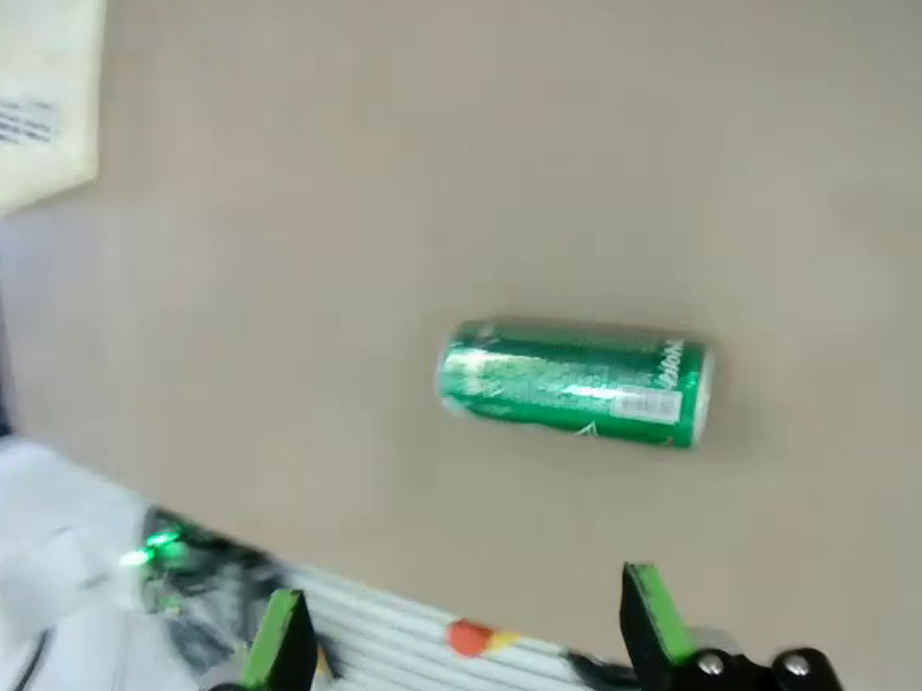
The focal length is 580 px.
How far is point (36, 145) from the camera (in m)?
0.406
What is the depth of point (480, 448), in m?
0.358
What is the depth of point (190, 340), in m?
0.456
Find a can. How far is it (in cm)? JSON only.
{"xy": [573, 382], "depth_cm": 27.0}
